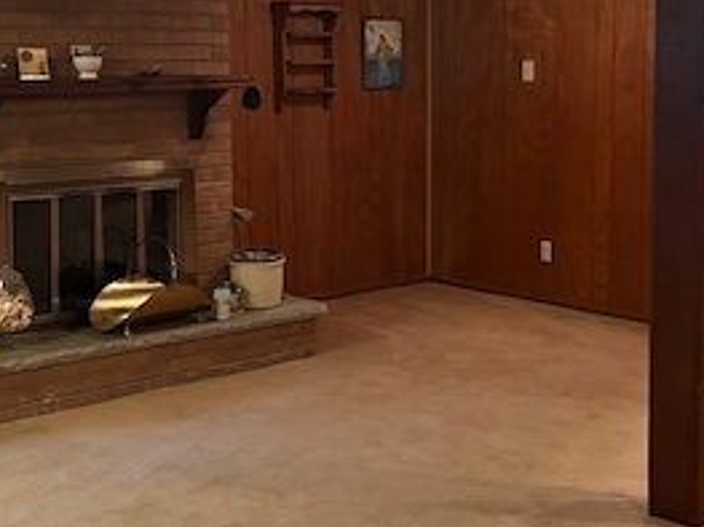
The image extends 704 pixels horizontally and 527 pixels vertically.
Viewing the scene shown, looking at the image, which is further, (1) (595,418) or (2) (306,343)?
(2) (306,343)

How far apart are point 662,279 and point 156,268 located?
2745 mm

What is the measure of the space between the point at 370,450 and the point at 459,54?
349 centimetres

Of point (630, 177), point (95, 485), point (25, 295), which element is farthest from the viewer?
point (630, 177)

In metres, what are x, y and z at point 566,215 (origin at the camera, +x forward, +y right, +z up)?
(6.58, 1.19, 0.27)

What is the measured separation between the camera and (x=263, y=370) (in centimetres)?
536

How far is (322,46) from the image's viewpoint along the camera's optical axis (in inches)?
264

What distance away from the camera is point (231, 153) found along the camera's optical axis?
19.8ft

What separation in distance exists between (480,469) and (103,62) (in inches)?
95.9

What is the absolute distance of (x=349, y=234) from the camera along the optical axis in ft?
23.1

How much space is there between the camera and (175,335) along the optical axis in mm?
5077

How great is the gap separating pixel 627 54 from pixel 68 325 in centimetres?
313

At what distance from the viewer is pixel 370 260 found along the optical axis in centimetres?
715

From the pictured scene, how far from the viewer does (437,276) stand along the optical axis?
743cm

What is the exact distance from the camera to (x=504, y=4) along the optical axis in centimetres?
680

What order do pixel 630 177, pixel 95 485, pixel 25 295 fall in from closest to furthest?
pixel 95 485 → pixel 25 295 → pixel 630 177

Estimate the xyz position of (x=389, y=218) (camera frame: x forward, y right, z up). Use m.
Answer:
(7.21, 0.23, 0.28)

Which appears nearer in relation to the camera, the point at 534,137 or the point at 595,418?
the point at 595,418

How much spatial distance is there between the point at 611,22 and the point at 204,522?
3750 mm

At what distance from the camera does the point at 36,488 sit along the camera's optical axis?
397 cm

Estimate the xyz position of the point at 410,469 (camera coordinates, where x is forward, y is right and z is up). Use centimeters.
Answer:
(407, 20, -69)

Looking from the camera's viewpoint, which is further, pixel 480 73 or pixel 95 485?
pixel 480 73

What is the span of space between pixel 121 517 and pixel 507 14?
411cm
